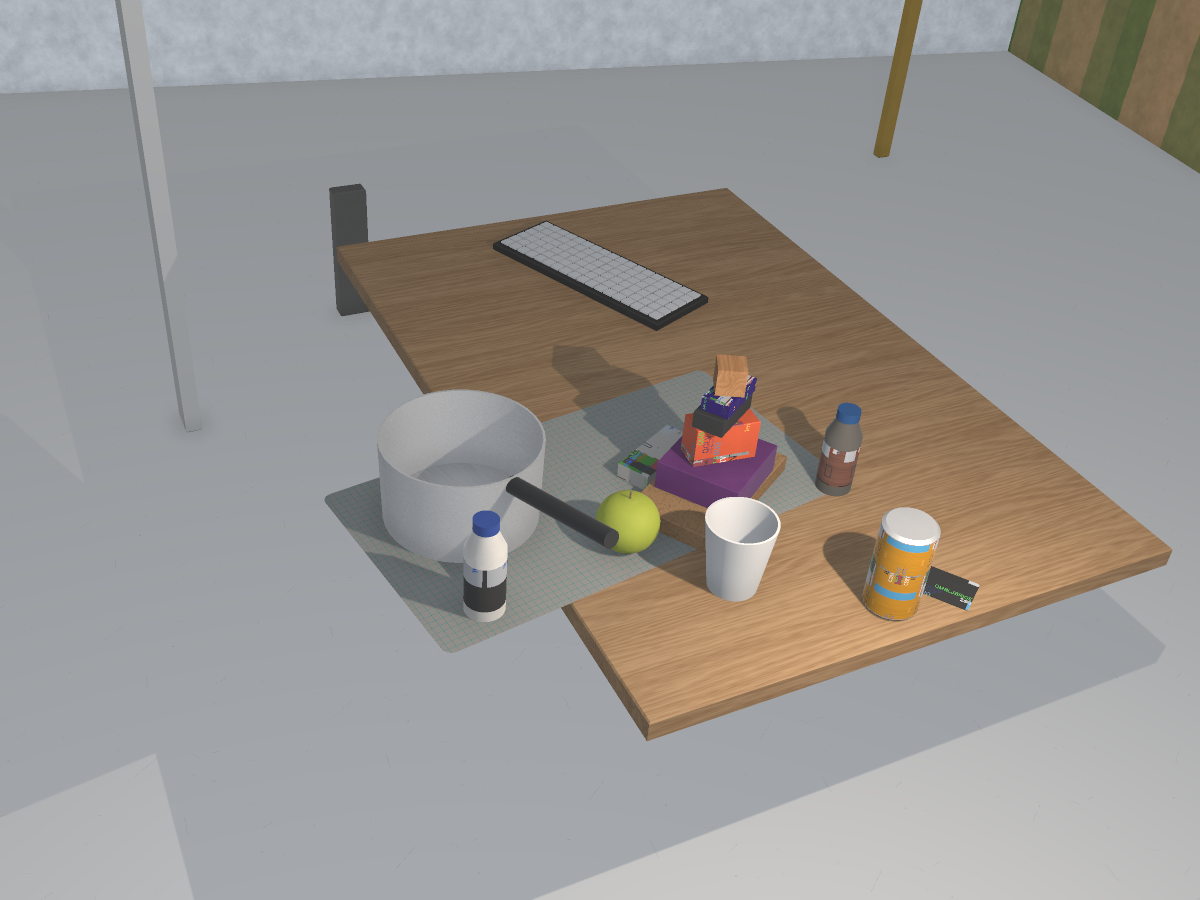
Along the viewing direction, how far away is the bottle at x=485, y=569? (Unit: feet) Looks like 4.5 feet.
Need the farther of the spot at pixel x=635, y=302 and the pot at x=467, y=456 from the camera. The spot at pixel x=635, y=302 is farther.
What depth would a depth sensor at the camera report for the cup at x=737, y=560? (Unit: feet) It's roughly 4.7 feet from the lens.
How far off is the can at x=901, y=563 from whoever took this picture? (Unit: feet) Around 4.7 feet.
Determine whether the spot at pixel x=974, y=446 or the spot at pixel x=828, y=782 is closer to the camera. The closer one is the spot at pixel x=974, y=446.
